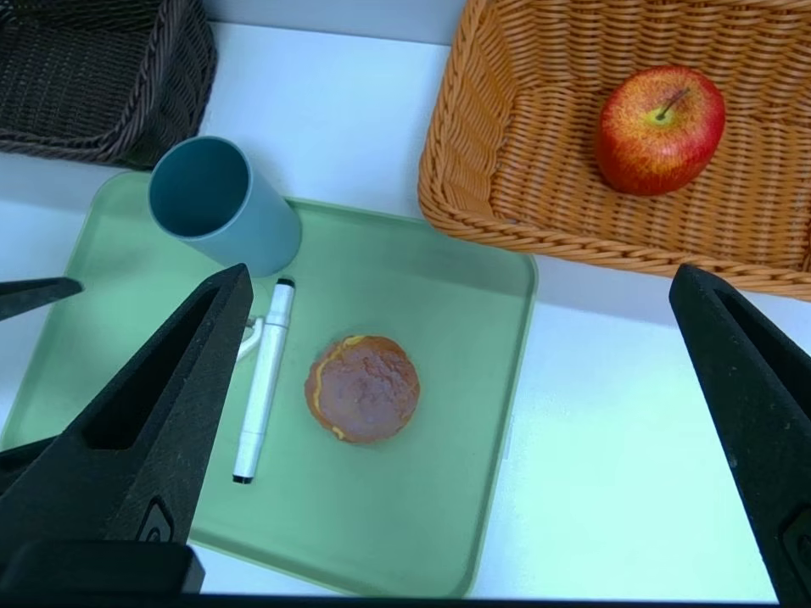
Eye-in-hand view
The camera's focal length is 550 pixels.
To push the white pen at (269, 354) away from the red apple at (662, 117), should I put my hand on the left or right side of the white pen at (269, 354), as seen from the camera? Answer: right
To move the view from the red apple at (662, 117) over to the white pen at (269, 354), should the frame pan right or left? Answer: left
